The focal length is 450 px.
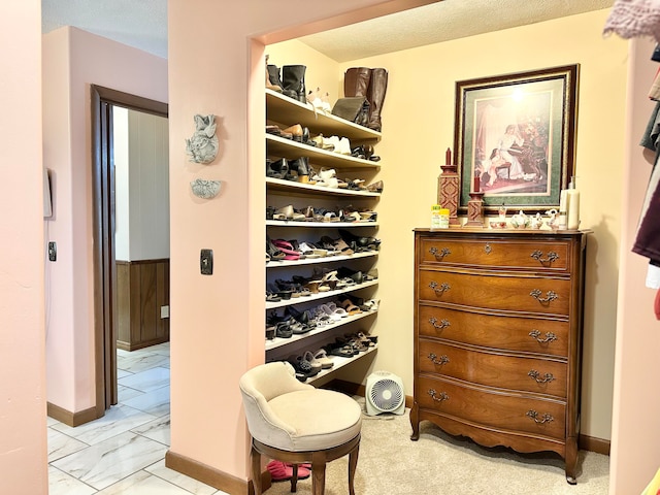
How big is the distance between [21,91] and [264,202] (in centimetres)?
114

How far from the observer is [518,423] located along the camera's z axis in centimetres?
243

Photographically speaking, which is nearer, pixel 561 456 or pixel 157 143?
pixel 561 456

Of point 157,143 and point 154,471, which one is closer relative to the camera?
point 154,471

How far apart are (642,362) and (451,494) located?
132 centimetres

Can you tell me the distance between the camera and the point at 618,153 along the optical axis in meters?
2.58

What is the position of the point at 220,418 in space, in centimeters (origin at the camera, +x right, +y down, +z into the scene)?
(-55, 86, 224)

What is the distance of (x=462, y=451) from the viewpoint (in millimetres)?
2662

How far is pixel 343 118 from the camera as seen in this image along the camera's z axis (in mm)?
3043

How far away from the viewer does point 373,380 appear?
10.1 feet

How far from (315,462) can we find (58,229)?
231cm

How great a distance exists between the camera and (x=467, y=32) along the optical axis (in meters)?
2.92

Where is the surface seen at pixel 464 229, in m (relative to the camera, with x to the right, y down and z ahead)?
(0.78, -0.11, 2.60)

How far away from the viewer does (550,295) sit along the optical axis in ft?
7.67

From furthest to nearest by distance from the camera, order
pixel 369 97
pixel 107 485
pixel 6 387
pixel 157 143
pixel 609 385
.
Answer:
pixel 157 143, pixel 369 97, pixel 609 385, pixel 107 485, pixel 6 387

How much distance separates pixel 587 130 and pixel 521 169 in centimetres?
42

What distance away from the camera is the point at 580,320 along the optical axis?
2.43 meters

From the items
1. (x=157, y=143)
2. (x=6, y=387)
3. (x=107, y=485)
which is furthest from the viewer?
(x=157, y=143)

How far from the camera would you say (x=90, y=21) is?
2775 mm

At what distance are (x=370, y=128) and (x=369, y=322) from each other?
1468 millimetres

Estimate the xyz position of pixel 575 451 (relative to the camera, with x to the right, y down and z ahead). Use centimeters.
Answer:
(129, 107, 234)

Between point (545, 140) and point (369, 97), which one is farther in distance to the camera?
point (369, 97)

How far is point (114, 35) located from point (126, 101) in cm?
42
